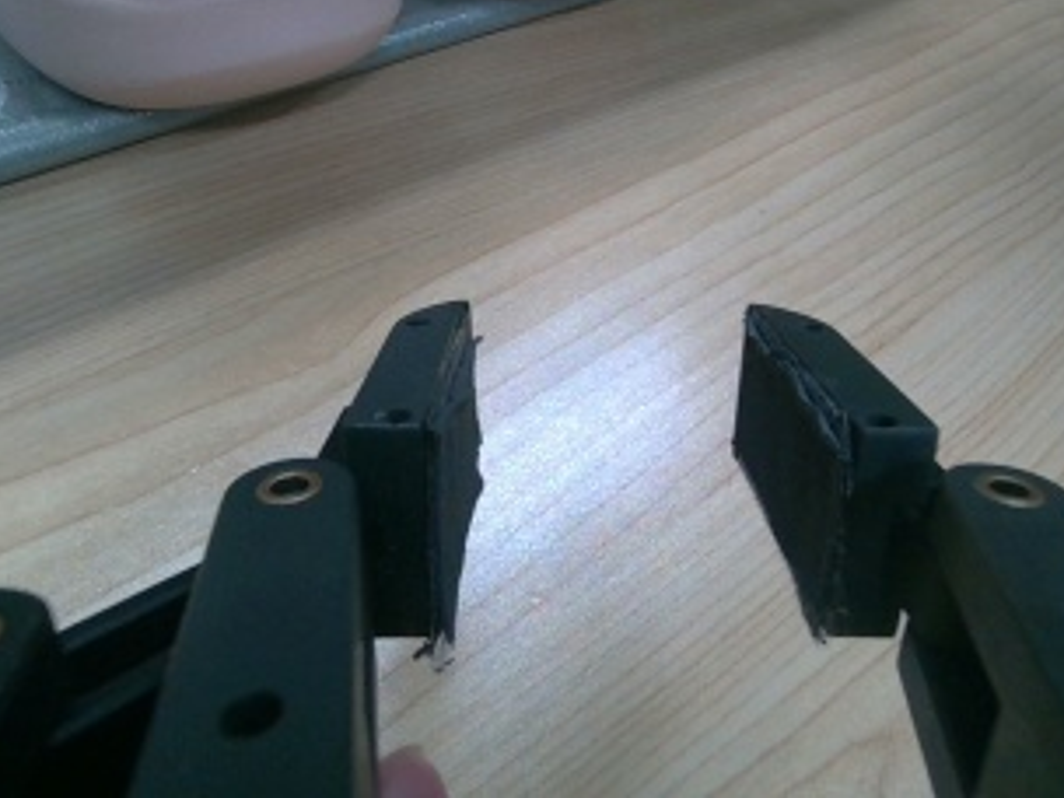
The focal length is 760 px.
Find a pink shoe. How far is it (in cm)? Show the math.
Location: (159, 33)
Endpoints: (1, 33), (383, 33)
Span in the image = 383 − 1 = 382 px
Real span ≈ 8.1 cm
Depth = focal length × real span ÷ span in the image = 760 × 8.1 ÷ 382 = 16.1 cm
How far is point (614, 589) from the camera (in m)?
0.14
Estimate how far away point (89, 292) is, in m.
0.16
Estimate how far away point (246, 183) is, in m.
0.18
